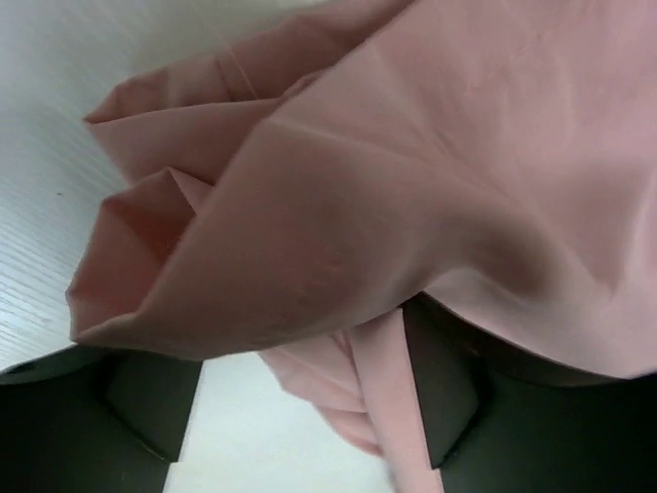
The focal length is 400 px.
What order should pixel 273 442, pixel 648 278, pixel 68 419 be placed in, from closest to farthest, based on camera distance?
pixel 68 419
pixel 648 278
pixel 273 442

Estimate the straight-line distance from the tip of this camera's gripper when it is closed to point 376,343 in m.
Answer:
0.03

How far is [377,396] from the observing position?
0.17 meters

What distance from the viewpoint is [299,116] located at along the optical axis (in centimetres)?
8.5

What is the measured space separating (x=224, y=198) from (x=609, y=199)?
0.11 metres

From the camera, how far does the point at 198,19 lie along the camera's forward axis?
88 millimetres

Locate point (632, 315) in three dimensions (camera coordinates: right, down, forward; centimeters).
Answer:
(11.9, 2.5, 15.1)

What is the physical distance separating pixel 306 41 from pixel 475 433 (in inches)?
3.53

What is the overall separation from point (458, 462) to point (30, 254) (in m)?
0.14

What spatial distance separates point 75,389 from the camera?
6.9cm

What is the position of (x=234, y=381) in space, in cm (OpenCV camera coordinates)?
(-4.2, 6.4, 19.7)

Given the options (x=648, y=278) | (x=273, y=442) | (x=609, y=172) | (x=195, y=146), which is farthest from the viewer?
(x=273, y=442)

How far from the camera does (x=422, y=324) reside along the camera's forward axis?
0.12m

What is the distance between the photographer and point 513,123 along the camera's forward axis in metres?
0.10

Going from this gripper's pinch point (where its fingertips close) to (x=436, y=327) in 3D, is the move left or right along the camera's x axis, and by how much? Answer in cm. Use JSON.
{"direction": "right", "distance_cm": 3.6}

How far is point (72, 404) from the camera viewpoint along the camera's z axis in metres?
0.07

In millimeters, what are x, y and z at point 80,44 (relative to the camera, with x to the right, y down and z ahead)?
(-55, -47, 90)

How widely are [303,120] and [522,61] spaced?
0.173 ft

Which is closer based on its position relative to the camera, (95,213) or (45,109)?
(45,109)

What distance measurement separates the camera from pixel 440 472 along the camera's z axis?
10.2cm

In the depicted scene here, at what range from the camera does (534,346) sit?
0.515 feet

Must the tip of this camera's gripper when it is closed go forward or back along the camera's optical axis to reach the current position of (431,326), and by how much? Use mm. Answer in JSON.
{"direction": "back", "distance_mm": 39}

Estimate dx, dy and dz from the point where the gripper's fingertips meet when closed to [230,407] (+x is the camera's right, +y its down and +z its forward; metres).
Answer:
(-0.043, 0.067, 0.065)

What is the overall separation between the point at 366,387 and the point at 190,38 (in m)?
0.14

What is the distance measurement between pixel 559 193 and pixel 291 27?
8.7 cm

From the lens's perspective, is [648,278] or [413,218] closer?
[413,218]

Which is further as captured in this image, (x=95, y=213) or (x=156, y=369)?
(x=95, y=213)
